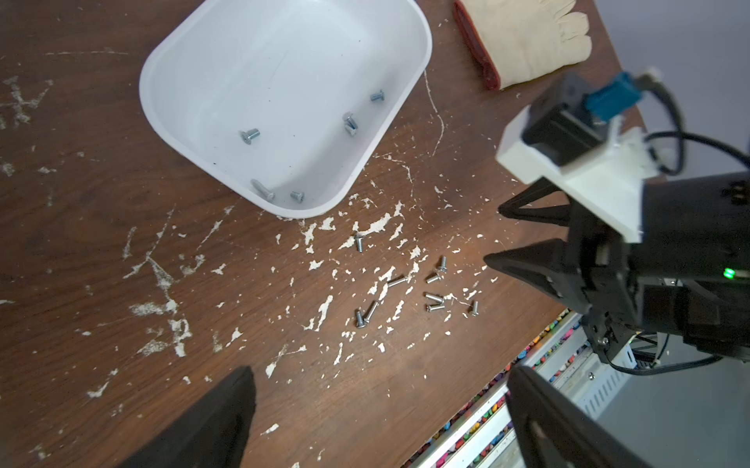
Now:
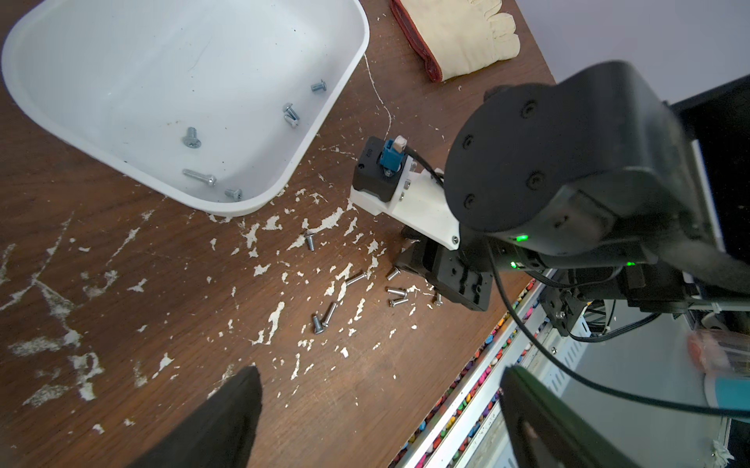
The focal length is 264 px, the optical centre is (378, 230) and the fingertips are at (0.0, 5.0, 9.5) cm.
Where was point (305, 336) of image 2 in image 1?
[348, 328]
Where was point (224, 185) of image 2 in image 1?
[288, 189]
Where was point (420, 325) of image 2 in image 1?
[454, 332]
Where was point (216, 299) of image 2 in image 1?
[278, 287]
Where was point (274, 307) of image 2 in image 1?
[324, 299]
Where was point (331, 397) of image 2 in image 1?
[366, 385]
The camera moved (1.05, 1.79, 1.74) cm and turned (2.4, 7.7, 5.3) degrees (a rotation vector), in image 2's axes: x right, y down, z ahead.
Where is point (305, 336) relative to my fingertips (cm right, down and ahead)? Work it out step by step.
Match in image 1: (348, 328)
Lens distortion: small
With the camera's turn undone = (348, 328) rotated by (-2.4, -7.7, -5.3) degrees = (321, 347)
Disparity in x = 321 - 305 = 16 px
Pixels from centre = 321 - 378 = -57 px
Depth = (focal length * move right - pixels from centre * move ahead) / disparity = (264 * 1.05 - (-57) * 1.74) / 16 = (277.2 - (-99.18)) / 16 = 376.38 / 16 = 23.5 cm
Right of the camera ~ -6.5 cm
Down from the camera ~ 8.8 cm
From the fingertips = (right, down, depth) - fingertips = (-6.5, 8.8, 23.5) - (0.0, 5.0, 9.5) = (-6.5, 3.8, 14.0) cm
Would the fingertips close on that exact spot? no
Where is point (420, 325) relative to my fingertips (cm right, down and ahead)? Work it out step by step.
Match in image 1: (454, 332)
Lens distortion: small, but non-square pixels can throw off triangulation
Depth ~ 29.6 cm
Right of the camera ~ 4.7 cm
Down from the camera ~ 10.0 cm
From the fingertips = (right, down, depth) - fingertips = (4.7, 10.0, 29.6) - (0.0, 5.0, 9.5) = (4.7, 5.0, 20.1) cm
Would the fingertips close on that exact spot? no
